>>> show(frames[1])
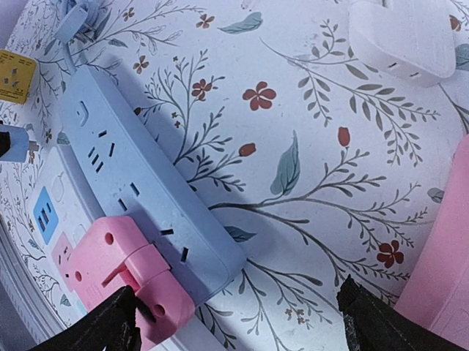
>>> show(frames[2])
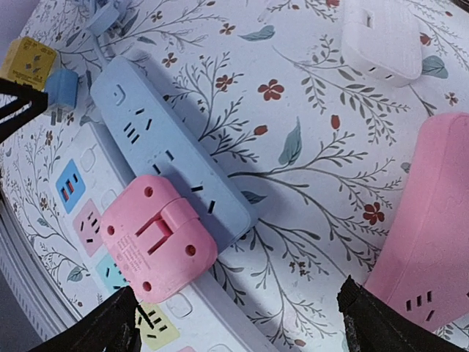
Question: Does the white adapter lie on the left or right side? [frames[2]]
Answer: right

